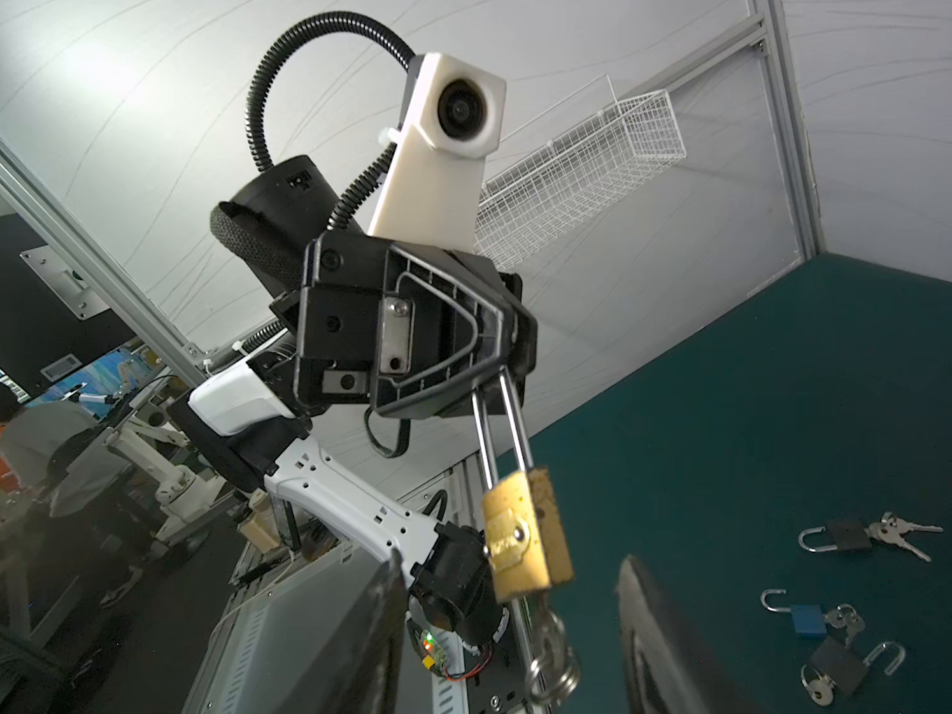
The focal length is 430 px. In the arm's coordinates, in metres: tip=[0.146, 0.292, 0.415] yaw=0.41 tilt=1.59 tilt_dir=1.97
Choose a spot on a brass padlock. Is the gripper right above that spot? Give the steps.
Brass padlock: at (523, 537)
Where the gripper would land: (550, 647)
Gap right in the picture ≈ 0.000 m
Gap up in the picture ≈ 0.016 m
Picture right, in the arm's axes = (cos(yaw), sin(yaw)) = (cos(0.41), sin(0.41)) = (0.917, 0.399)
Picture up, in the arm's axes = (-sin(yaw), cos(yaw)) = (-0.399, 0.917)
Move = gap right × picture right + gap up × picture up = 0.000 × (0.917, 0.399) + 0.016 × (-0.399, 0.917) = (-0.006, 0.015) m
Goal = tip + move = (0.146, 0.292) + (-0.006, 0.015) = (0.140, 0.307) m
Length of the move = √((-0.006)² + 0.015²) = 0.016 m
Lined up (within 0.02 m)? 0.016 < 0.02, so yes
